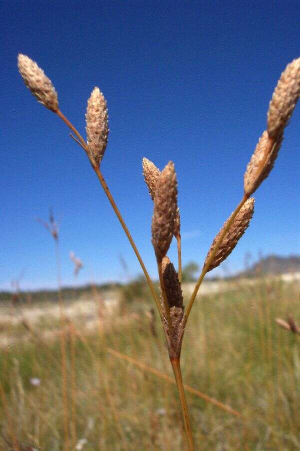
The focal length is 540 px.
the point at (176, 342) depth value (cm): 7.8
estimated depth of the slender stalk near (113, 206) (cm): 7.5
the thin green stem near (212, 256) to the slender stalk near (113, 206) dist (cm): 1.6
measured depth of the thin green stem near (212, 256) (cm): 7.8
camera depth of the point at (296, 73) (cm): 7.1
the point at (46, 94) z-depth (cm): 8.2
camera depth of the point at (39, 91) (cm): 8.2
